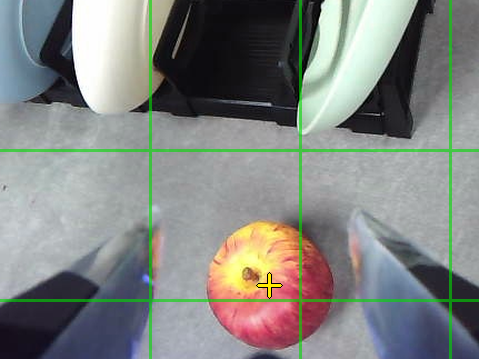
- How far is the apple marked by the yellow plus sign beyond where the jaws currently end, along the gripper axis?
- 4.3in
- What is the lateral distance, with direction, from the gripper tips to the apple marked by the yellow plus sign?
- 0.3in to the right
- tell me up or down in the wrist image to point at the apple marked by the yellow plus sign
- down
